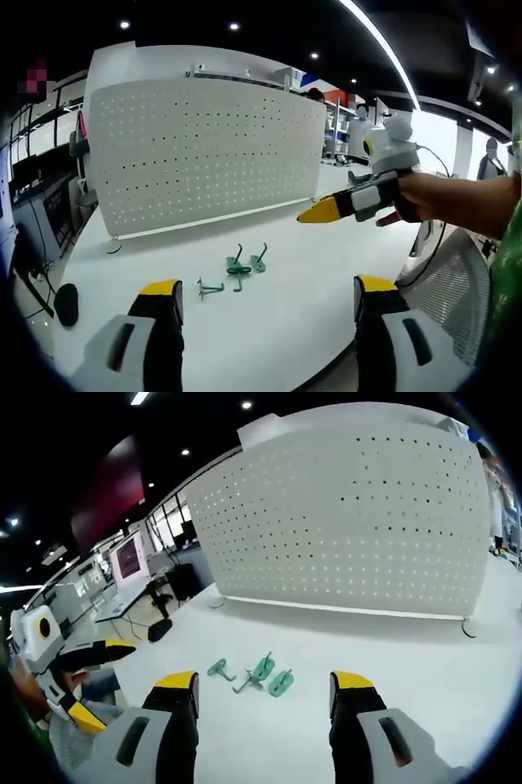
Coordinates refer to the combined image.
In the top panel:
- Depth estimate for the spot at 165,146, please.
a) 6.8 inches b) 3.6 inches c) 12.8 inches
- c
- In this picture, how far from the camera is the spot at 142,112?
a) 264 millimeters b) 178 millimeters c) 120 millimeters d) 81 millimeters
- a
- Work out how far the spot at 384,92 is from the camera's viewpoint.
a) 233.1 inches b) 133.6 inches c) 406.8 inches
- b
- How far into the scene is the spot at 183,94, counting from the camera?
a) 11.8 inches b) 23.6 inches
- a
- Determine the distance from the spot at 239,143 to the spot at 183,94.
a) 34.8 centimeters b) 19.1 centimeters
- b
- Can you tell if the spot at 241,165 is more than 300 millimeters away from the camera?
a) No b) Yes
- b
